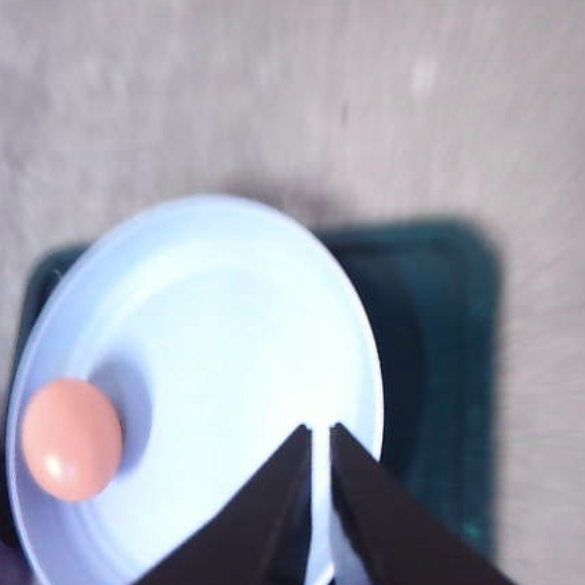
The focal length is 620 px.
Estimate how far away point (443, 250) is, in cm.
26.6
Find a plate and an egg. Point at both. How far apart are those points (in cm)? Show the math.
Plate: at (218, 324), depth ≈ 29.8 cm
Egg: at (72, 428), depth ≈ 28.4 cm
Difference across the image ≈ 7.9 cm
Depth difference = 29.8 − 28.4 = 1.4 cm
Distance = √(difference across the image² + depth difference²) = √(7.9² + 1.4²) = 8.0 cm
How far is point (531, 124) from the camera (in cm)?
26.7
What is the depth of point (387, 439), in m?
0.261
